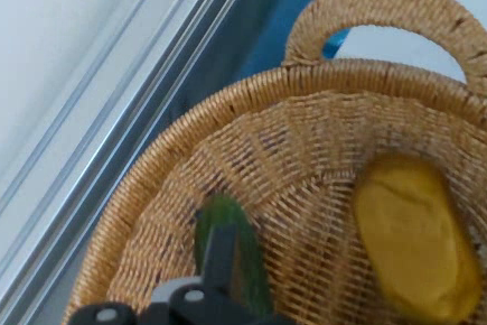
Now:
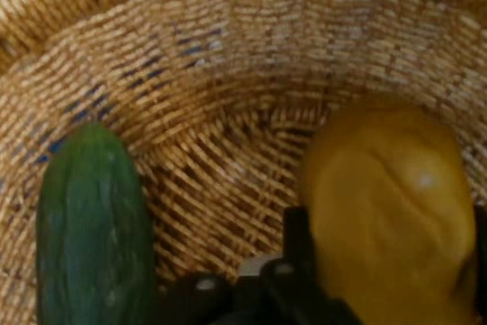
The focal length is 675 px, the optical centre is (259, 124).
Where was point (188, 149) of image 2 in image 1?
[276, 204]
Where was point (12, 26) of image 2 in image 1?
[177, 142]
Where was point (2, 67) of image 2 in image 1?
[171, 166]
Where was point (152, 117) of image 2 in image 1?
[252, 188]
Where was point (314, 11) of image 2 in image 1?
[336, 112]
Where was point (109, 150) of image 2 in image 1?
[230, 206]
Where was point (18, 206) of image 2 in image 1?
[181, 251]
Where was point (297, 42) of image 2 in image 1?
[330, 131]
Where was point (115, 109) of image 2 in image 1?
[230, 186]
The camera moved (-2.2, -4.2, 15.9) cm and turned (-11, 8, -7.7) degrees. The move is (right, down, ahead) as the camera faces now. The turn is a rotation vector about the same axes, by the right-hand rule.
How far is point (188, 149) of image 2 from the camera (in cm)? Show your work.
Match in image 1: (276, 204)
Lens distortion: small
Corrected for the turn = (276, 204) rotated by (11, -8, 7.7) degrees = (179, 69)
Shift in y = 69 - 149 = -80 px
Pixels from centre = 69 - 124 = -55 px
Depth = (focal length * move down - pixels from centre * move ahead) / shift = (675 * (-4.2) - (-55) * 15.9) / (-80) = (-2835 - (-874.5)) / (-80) = -1960.5 / (-80) = 24.5 cm
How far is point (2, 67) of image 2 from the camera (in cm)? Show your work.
Match in image 1: (171, 166)
Lens distortion: small
Corrected for the turn = (171, 166) rotated by (11, -8, 7.7) degrees = (75, 16)
Shift in x = 75 - 2 = 73 px
Pixels from centre = 75 - 259 = -184 px
Depth = (focal length * move right - pixels from centre * move ahead) / shift = (675 * (-2.2) - (-184) * 15.9) / 73 = (-1485 - (-2925.6)) / 73 = 1440.6 / 73 = 19.7 cm
